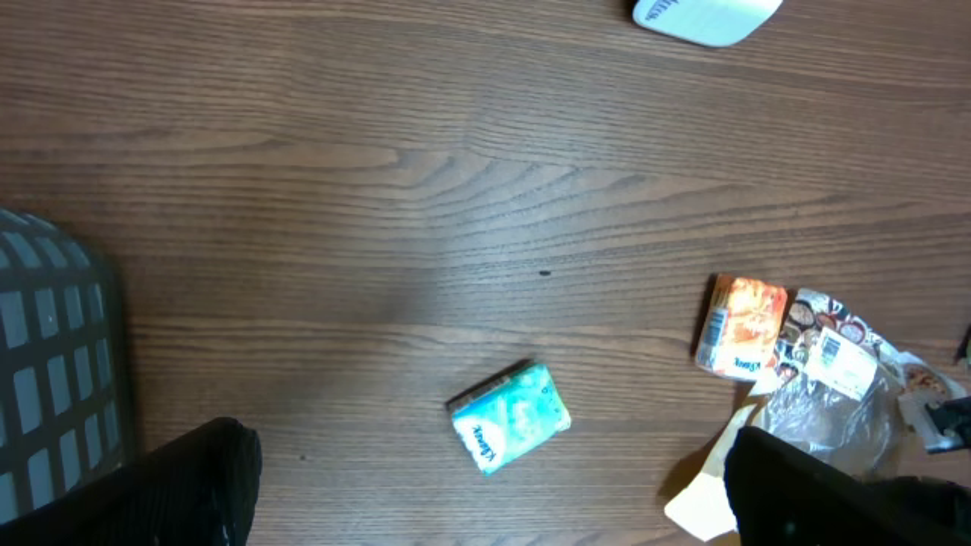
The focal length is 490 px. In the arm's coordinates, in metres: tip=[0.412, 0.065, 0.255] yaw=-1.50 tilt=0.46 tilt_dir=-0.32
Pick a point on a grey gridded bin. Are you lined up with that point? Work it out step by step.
Grey gridded bin: pixel (65, 399)
Going straight down, the gripper lands at: (418, 307)
Error right in the image ≈ -0.171 m
Error up in the image ≈ -0.033 m
Image right, in the arm's axes = (cos(yaw), sin(yaw)) = (cos(-1.50), sin(-1.50)) = (0.071, -0.997)
Image up, in the arm's axes = (-sin(yaw), cos(yaw)) = (0.997, 0.071)
Move = error right × image right + error up × image up = -0.171 × (0.071, -0.997) + (-0.033) × (0.997, 0.071) = (-0.045, 0.168) m
Goal = tip + move = (0.412, 0.065) + (-0.045, 0.168) = (0.367, 0.233) m
Distance to move = √((-0.045)² + 0.168²) = 0.174 m
Lined up (within 0.02 m)? 0.174 ≥ 0.02, so no
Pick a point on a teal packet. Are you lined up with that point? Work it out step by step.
Teal packet: pixel (510, 414)
Going straight down, the gripper lands at: (418, 307)
Error right in the image ≈ 0.062 m
Error up in the image ≈ -0.072 m
Image right, in the arm's axes = (cos(yaw), sin(yaw)) = (cos(-1.50), sin(-1.50)) = (0.071, -0.997)
Image up, in the arm's axes = (-sin(yaw), cos(yaw)) = (0.997, 0.071)
Move = error right × image right + error up × image up = 0.062 × (0.071, -0.997) + (-0.072) × (0.997, 0.071) = (-0.067, -0.067) m
Goal = tip + move = (0.412, 0.065) + (-0.067, -0.067) = (0.345, -0.002) m
Distance to move = √((-0.067)² + (-0.067)²) = 0.095 m
Lined up (within 0.02 m)? 0.095 ≥ 0.02, so no
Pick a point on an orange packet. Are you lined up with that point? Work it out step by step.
Orange packet: pixel (747, 310)
Going straight down, the gripper lands at: (418, 307)
Error right in the image ≈ 0.243 m
Error up in the image ≈ -0.001 m
Image right, in the arm's axes = (cos(yaw), sin(yaw)) = (cos(-1.50), sin(-1.50)) = (0.071, -0.997)
Image up, in the arm's axes = (-sin(yaw), cos(yaw)) = (0.997, 0.071)
Move = error right × image right + error up × image up = 0.243 × (0.071, -0.997) + (-0.001) × (0.997, 0.071) = (0.016, -0.242) m
Goal = tip + move = (0.412, 0.065) + (0.016, -0.242) = (0.428, -0.177) m
Distance to move = √(0.016² + (-0.242)²) = 0.243 m
Lined up (within 0.02 m)? 0.243 ≥ 0.02, so no
